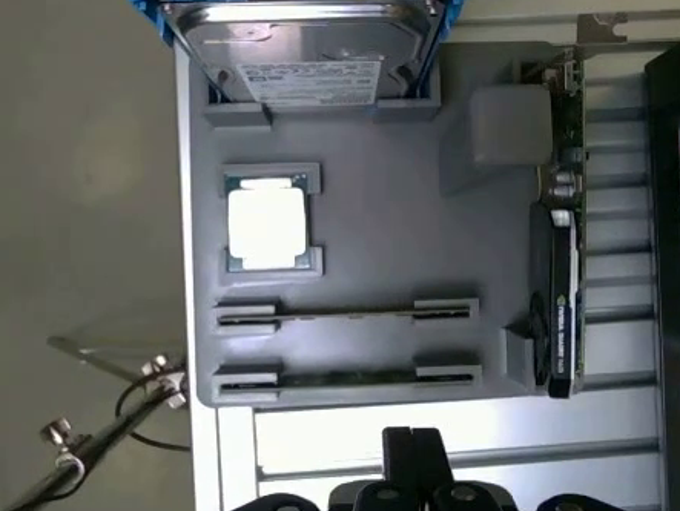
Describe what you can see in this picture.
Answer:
I'm looking down at a grey tray holding computer parts, including a hard drive, a processor, two thin boards in slotted holders and a graphics card on its edge, with my black gripper at the bottom.
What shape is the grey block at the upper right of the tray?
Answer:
It looks like a box with a roughly square top and rounded corners.
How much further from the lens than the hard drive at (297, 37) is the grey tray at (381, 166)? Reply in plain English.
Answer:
Around 0.128 metres deeper.
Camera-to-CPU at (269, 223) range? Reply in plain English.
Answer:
0.336 metres or so.
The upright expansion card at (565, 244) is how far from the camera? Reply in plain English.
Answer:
Depth: 0.271 metres.
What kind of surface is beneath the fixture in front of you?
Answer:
It rests on a silvery metal surface with long parallel grooves.
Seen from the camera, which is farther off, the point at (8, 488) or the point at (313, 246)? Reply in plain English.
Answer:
The point at (8, 488), I'd say.
